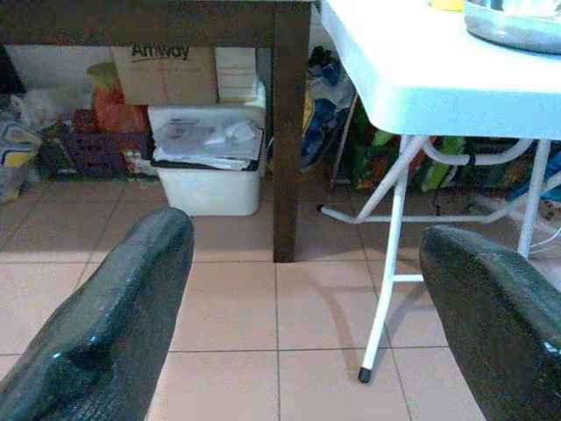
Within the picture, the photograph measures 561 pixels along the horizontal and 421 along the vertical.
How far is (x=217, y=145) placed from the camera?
1052 mm

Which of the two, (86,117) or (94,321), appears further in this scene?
(86,117)

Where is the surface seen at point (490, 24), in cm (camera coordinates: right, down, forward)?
(20.4, -18.6, 35.1)

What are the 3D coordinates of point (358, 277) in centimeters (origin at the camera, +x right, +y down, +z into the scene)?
(21.5, 19.1, 102.7)

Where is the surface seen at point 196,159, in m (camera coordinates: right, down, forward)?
(-0.251, -0.149, 1.020)

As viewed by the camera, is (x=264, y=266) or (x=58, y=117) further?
(x=58, y=117)

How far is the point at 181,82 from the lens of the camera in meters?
1.133

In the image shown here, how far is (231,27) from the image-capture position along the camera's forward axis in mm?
628

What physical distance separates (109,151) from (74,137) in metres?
0.117

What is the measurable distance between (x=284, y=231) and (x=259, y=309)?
0.708 feet

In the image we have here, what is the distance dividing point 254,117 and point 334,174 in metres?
0.345

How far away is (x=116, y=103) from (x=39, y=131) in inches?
11.20

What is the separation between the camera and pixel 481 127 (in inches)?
10.91

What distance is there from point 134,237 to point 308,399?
0.826m

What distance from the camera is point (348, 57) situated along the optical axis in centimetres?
40.9

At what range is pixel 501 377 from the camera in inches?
2.68

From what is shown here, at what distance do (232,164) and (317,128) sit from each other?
0.266 meters

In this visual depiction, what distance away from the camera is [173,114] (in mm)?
1174

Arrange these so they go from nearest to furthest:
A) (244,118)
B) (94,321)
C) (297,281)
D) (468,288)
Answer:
(94,321), (468,288), (297,281), (244,118)

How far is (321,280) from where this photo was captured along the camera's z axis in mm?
1016

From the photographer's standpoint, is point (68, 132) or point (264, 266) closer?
point (264, 266)

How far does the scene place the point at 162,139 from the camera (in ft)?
3.503

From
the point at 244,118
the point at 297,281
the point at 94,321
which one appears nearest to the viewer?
the point at 94,321
